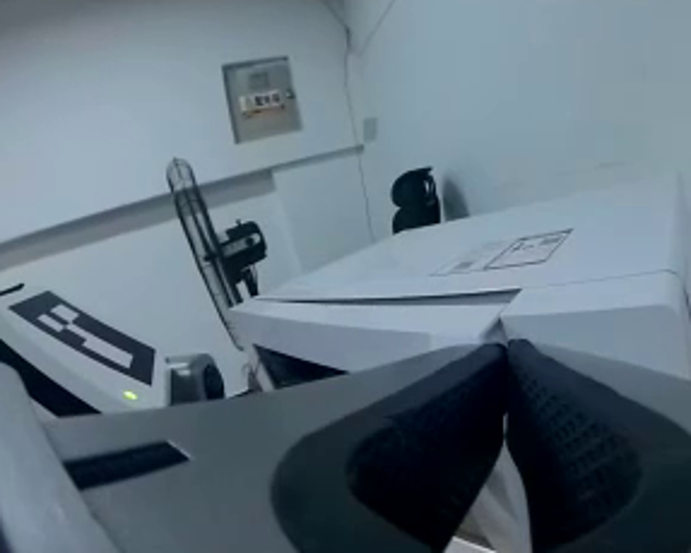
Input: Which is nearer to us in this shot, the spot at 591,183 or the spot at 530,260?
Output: For the spot at 591,183 versus the spot at 530,260, closer to the camera is the spot at 530,260.
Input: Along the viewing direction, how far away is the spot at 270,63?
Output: Relative to the camera, the spot at 270,63 sits at a depth of 8.4 ft.
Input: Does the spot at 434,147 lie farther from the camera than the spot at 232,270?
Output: Yes.
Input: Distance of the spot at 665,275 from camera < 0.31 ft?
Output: No.
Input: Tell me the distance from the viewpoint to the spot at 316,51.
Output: The spot at 316,51 has a depth from the camera of 8.5 ft.
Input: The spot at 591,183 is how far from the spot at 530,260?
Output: A string stretched from the spot at 530,260 to the spot at 591,183 would measure 3.4 ft.
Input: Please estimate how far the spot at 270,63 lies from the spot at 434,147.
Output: Straight-line distance, the spot at 270,63 to the spot at 434,147: 5.1 ft.
